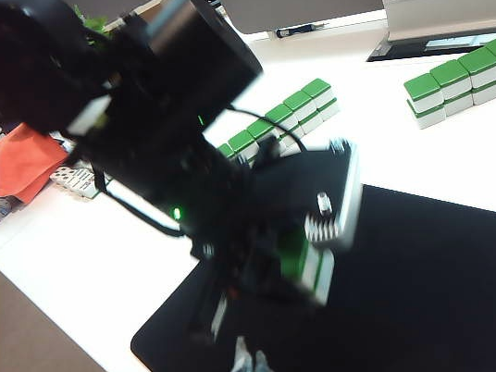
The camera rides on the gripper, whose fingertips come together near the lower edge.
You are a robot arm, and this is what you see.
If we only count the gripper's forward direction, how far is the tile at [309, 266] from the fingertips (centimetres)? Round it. around 19 centimetres
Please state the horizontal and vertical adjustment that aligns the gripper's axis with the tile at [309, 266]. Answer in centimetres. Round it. 2 centimetres right, then 13 centimetres down
